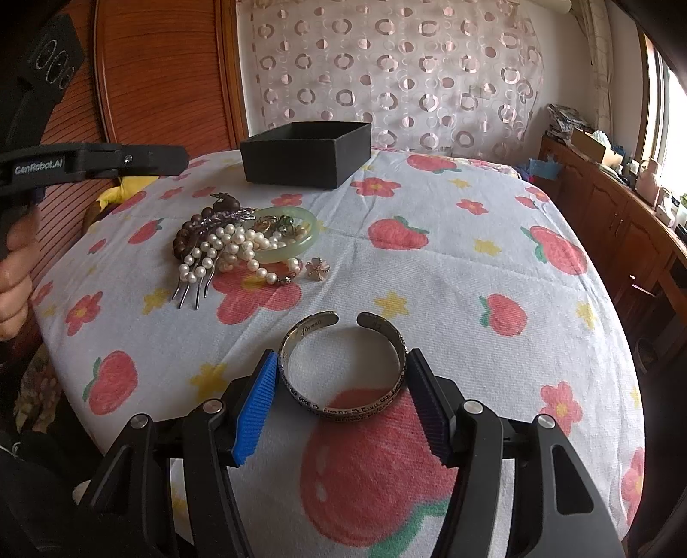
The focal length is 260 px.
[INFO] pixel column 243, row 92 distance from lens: 67.3 inches
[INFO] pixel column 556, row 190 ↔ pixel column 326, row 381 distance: 76.1 inches
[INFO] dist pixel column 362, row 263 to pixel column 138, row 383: 6.6 inches
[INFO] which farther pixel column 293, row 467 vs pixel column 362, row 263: pixel column 362, row 263
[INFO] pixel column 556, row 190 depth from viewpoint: 48.4 inches
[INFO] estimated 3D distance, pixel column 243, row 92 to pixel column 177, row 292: 95.5 inches
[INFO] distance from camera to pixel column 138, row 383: 4.5 inches
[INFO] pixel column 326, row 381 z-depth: 4.8 inches
